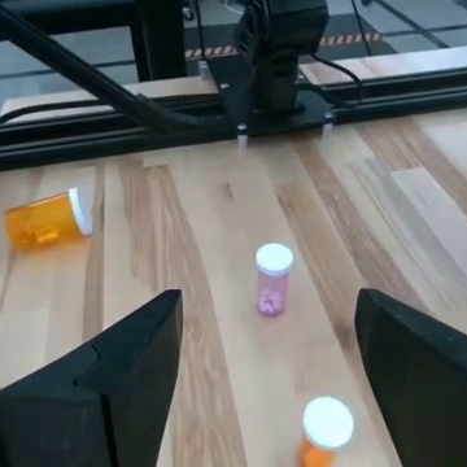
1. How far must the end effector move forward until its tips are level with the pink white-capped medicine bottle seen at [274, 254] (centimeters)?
about 18.2 cm
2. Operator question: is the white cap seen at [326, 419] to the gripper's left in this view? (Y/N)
N
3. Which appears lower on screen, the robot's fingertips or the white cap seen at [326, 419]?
the white cap seen at [326, 419]
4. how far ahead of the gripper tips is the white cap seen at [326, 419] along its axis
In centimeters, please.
about 7.7 cm
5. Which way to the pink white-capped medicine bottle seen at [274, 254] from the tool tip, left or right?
right
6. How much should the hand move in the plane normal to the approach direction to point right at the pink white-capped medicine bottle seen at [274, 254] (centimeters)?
right 1.9 cm / down 6.3 cm
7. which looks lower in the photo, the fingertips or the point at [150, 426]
the point at [150, 426]
